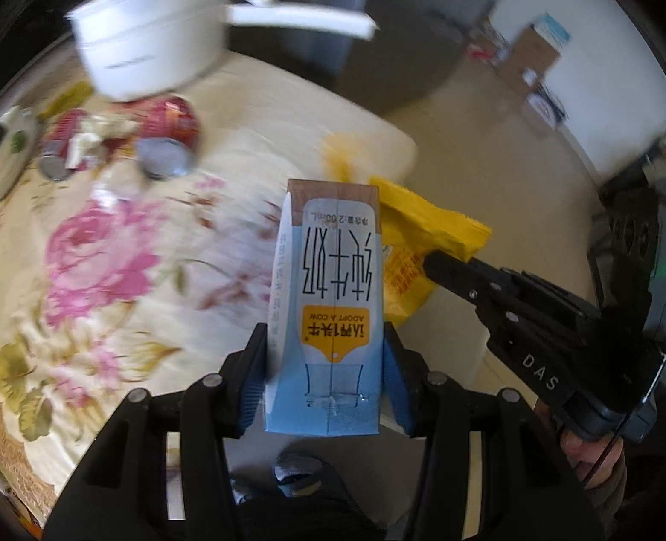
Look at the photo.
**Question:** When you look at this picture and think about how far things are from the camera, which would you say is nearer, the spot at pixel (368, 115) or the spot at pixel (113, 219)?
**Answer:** spot at pixel (113, 219)

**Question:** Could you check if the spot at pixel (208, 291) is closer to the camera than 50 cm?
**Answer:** Yes.

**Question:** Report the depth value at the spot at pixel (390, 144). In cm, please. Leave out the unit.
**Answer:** 27.6

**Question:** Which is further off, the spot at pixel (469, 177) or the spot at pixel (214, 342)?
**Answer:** spot at pixel (469, 177)

